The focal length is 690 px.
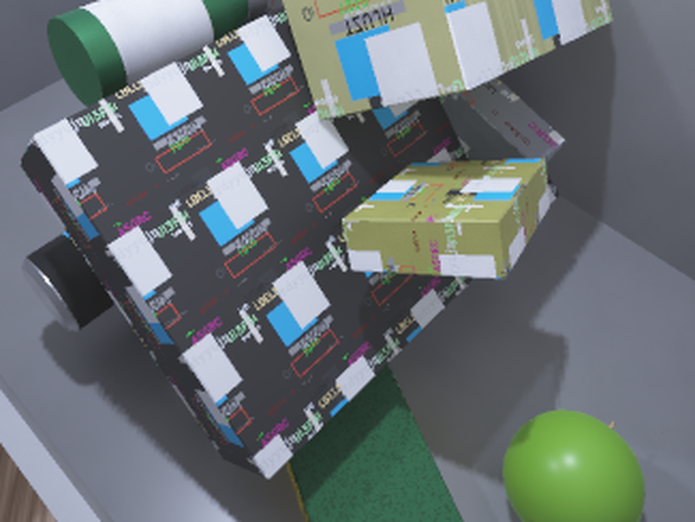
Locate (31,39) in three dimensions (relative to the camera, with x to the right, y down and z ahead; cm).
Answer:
(-26.6, -18.6, 56.1)

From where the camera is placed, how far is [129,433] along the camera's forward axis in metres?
0.432

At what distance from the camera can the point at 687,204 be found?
1.539ft

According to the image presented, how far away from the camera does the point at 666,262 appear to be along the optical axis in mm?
515

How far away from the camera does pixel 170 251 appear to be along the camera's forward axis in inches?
12.59

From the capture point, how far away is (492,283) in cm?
50.1

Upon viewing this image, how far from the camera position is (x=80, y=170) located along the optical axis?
11.87 inches

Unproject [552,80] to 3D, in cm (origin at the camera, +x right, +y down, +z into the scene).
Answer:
(14.5, -12.8, 48.1)

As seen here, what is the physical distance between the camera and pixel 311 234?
0.359m

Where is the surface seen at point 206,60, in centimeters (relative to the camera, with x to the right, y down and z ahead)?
(-7.0, -10.0, 33.6)

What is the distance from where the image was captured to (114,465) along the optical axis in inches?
16.59

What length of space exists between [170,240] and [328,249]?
8.4 centimetres

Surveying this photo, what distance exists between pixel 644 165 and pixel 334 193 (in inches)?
9.32

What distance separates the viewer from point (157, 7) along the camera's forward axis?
354mm
